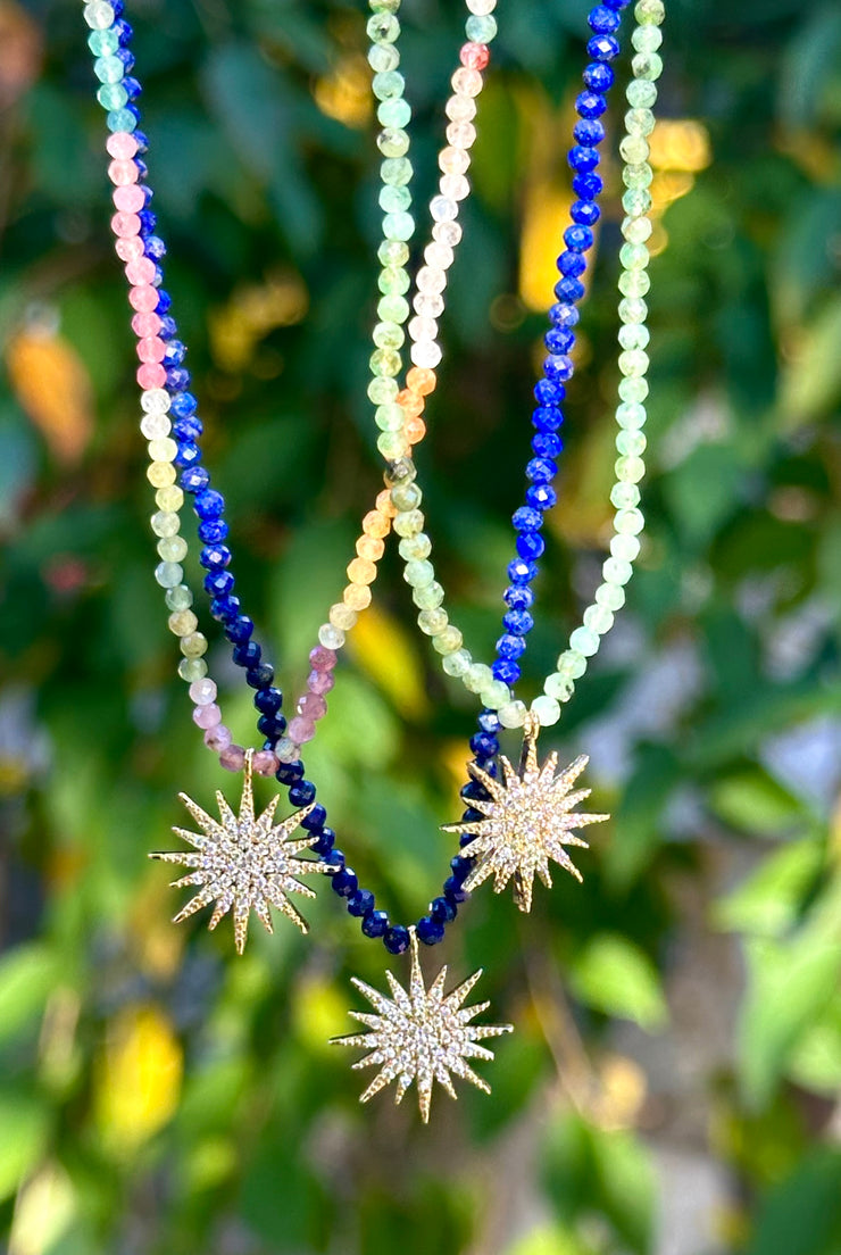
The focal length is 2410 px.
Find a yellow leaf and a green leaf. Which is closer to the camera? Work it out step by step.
Yellow leaf: at (136, 1077), depth: about 88.5 cm
Green leaf: at (772, 891), depth: about 77.8 cm
Compare the depths: 77.8 < 88.5
Closer: green leaf
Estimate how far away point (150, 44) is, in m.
0.786
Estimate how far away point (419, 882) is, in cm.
74.7
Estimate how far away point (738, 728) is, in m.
0.746
